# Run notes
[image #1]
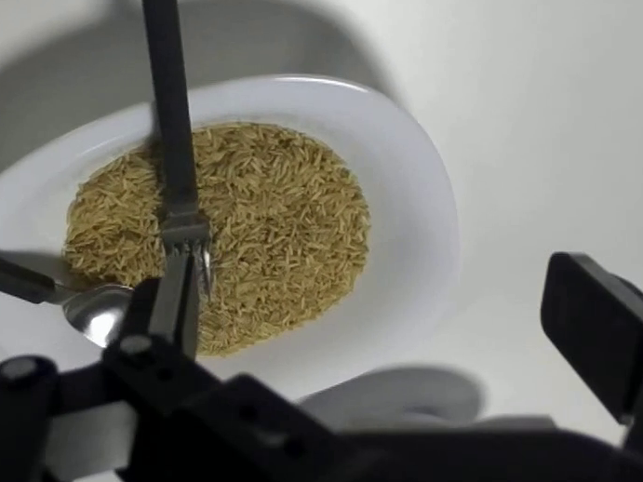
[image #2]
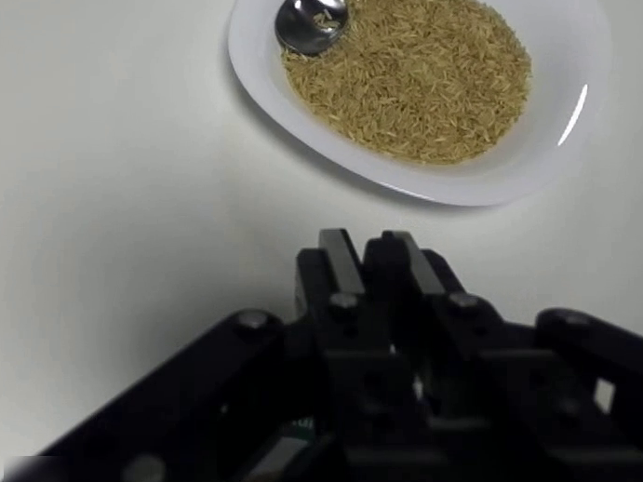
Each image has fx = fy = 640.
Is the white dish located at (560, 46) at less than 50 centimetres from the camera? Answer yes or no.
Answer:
Yes
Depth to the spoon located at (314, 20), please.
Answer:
Roughly 38.8 centimetres
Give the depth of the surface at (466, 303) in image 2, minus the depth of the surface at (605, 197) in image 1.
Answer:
-23.4 centimetres
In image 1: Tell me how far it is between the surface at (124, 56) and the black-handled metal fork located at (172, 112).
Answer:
Roughly 5.1 centimetres
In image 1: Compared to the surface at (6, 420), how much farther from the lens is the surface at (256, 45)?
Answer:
Roughly 15.1 centimetres
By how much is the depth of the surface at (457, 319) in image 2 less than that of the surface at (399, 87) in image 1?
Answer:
14.9 centimetres
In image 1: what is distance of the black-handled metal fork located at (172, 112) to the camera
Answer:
Roughly 19.9 centimetres
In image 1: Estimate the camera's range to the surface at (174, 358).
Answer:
Roughly 11.0 centimetres
